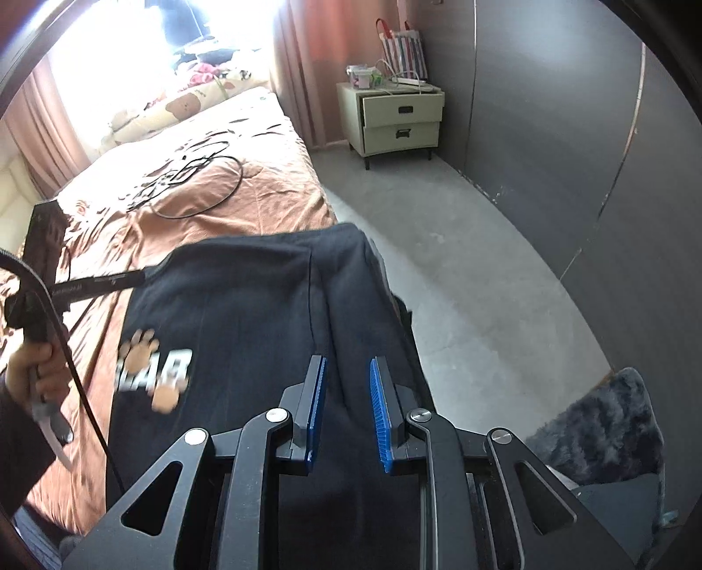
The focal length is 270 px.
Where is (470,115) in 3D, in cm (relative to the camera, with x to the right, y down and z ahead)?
(60.0, -88.8, 105.0)

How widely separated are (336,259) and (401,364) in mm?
123

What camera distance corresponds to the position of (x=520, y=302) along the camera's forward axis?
2.762ft

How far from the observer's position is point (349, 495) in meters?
0.138

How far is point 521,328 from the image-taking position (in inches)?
30.86

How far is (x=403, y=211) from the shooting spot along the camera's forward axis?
45.36 inches

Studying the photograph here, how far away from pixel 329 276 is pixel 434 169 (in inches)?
55.76

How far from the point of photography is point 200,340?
22.2 centimetres

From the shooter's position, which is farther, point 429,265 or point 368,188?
point 368,188

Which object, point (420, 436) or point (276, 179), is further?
point (276, 179)

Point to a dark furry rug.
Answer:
(606, 429)

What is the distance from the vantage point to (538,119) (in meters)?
0.738

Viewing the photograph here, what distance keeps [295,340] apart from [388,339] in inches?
2.86

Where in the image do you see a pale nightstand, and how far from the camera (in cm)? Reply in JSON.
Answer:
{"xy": [394, 118], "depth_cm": 117.4}

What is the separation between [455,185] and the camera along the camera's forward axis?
4.200ft

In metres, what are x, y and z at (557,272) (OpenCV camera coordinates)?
(0.875, -0.104, 0.916)

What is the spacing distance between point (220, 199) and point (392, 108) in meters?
1.110

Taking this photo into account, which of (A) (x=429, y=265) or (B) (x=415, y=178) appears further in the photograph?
(B) (x=415, y=178)

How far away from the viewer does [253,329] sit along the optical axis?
0.750 ft
